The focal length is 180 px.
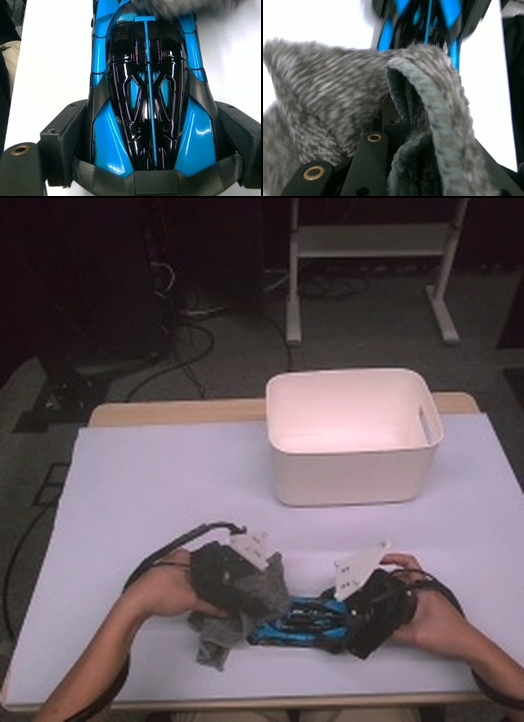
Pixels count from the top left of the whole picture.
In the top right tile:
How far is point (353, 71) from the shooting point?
112 millimetres

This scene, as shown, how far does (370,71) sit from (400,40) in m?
0.05

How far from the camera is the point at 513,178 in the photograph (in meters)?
0.06

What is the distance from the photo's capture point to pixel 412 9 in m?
0.14

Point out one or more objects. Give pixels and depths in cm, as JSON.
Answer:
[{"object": "car", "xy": [423, 15], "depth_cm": 13.7}, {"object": "cloth", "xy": [341, 101], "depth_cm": 10.4}]

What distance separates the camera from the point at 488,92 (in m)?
0.16

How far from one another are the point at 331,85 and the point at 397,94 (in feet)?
0.15

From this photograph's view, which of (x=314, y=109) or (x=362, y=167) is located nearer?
(x=362, y=167)

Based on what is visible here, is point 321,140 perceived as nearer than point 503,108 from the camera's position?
Yes

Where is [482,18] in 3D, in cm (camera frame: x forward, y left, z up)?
(14.2, -7.1, 6.4)

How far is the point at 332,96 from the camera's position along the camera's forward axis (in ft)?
0.34

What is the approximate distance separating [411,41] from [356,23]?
0.172 feet

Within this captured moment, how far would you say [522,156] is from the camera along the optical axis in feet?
0.76

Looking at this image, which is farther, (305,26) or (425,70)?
(305,26)

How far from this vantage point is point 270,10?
14.2 centimetres

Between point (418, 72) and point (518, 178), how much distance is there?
52 mm

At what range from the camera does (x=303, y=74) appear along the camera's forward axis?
11.2 cm

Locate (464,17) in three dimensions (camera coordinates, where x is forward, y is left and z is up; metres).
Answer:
(0.144, -0.058, 0.065)
